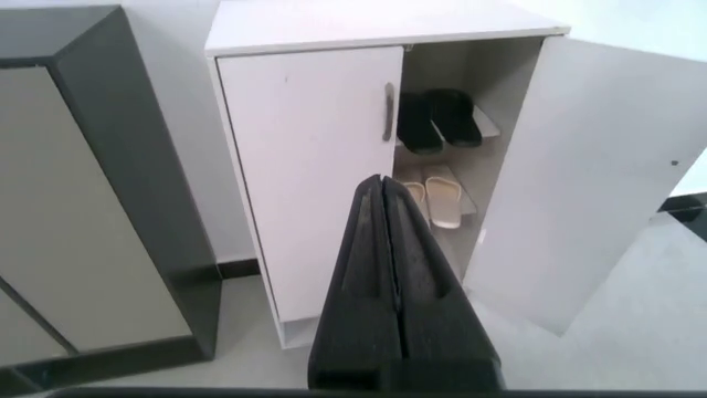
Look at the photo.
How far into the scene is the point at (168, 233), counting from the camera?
Close to 69.7 cm.

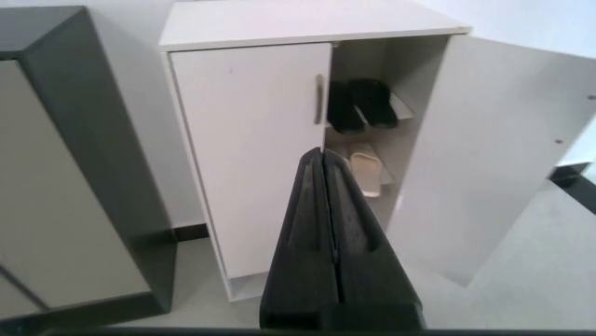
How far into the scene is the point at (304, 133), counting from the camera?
Close to 55.4 cm.

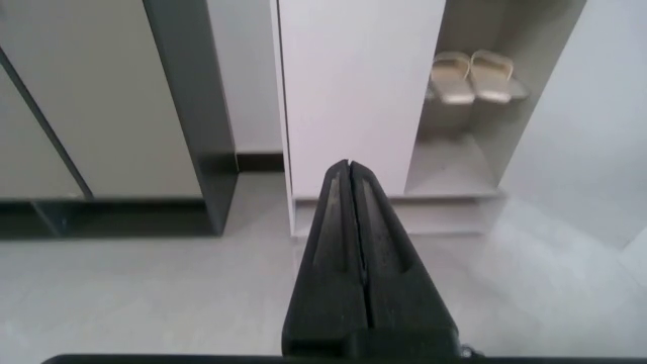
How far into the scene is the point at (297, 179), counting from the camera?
Close to 67.4 cm.

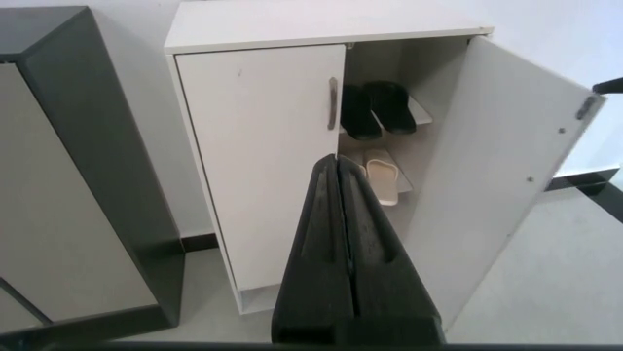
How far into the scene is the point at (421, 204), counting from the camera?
Close to 75.5 cm.

